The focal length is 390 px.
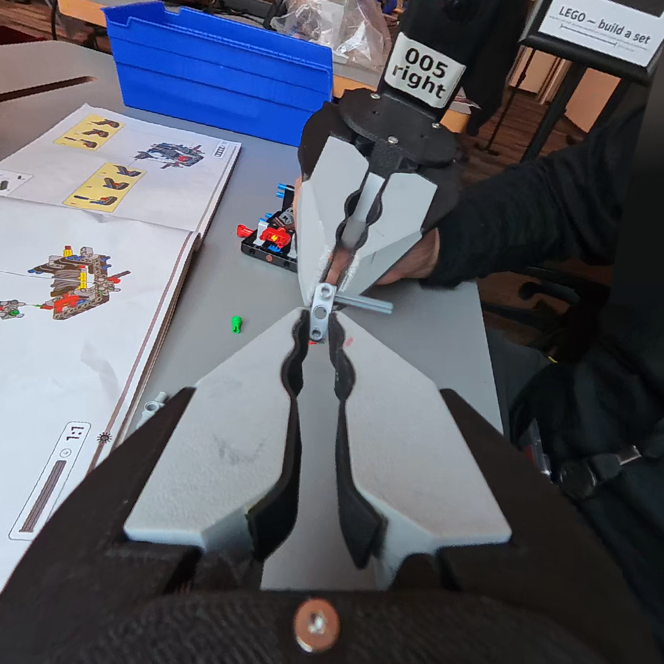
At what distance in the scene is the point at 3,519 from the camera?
15.3cm

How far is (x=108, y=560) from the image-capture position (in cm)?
5.8

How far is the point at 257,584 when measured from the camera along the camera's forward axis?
0.496 ft

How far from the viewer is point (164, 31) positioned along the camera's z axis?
19.22 inches

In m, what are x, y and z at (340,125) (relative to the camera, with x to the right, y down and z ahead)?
(0.004, -0.111, 0.220)

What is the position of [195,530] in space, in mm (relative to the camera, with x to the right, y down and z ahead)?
(-23, 33, 62)

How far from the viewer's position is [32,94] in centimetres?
50.5

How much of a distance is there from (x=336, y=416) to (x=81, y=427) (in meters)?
0.136

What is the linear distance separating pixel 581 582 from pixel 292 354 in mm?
75

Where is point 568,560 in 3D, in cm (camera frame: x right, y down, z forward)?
(3.6, 3.6, 6.0)

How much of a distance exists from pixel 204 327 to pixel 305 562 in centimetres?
16.3

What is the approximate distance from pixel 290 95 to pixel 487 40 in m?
0.397

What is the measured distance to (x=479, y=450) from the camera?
0.079 m

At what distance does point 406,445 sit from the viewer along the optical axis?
8.0 centimetres

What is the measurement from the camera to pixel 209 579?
55mm

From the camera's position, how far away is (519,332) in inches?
61.61
